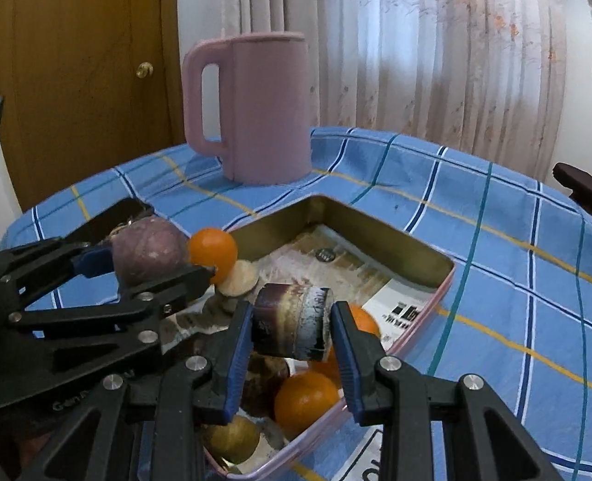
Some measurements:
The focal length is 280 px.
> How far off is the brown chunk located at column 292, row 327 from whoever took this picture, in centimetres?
10.7 cm.
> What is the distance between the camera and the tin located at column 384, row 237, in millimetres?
232 mm.
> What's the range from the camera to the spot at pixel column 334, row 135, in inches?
17.9 in.
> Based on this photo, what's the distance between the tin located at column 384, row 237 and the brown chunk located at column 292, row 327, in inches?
5.9 in.
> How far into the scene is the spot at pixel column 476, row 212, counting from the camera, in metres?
0.306 m.
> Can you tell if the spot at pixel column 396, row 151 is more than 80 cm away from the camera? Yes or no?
No.
